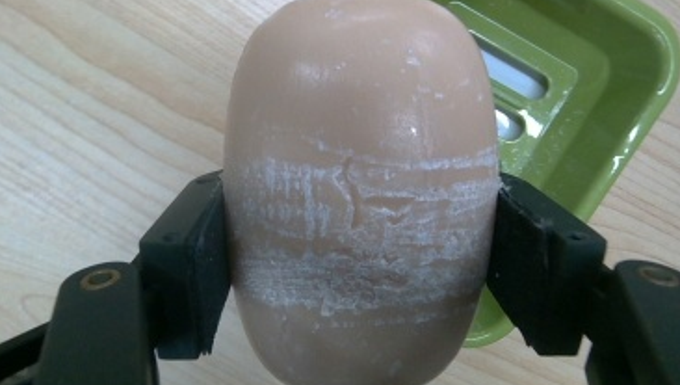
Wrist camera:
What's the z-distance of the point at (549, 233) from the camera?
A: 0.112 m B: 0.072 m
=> B: 0.072 m
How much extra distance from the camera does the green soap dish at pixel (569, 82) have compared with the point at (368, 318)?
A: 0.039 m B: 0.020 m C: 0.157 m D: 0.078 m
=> D: 0.078 m
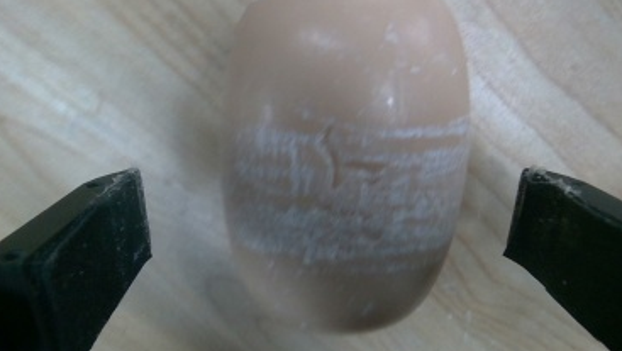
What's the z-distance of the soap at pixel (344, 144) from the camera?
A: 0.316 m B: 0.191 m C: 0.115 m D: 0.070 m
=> D: 0.070 m
